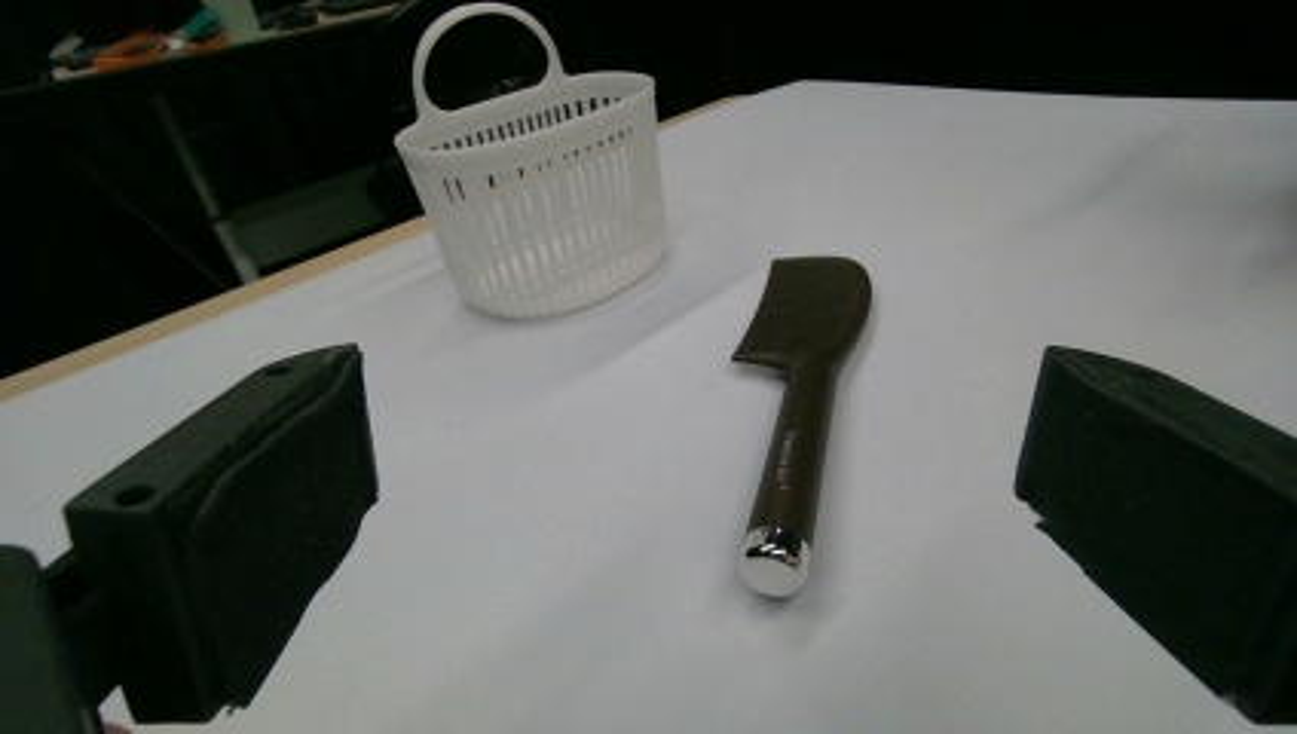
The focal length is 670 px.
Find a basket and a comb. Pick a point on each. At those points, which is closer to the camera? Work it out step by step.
Basket: at (533, 191), depth ≈ 30.6 cm
Comb: at (802, 414), depth ≈ 23.1 cm
Comparison: 23.1 < 30.6
Answer: comb
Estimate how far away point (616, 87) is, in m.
0.39
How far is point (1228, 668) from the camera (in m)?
0.06
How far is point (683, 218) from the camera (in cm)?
44.0
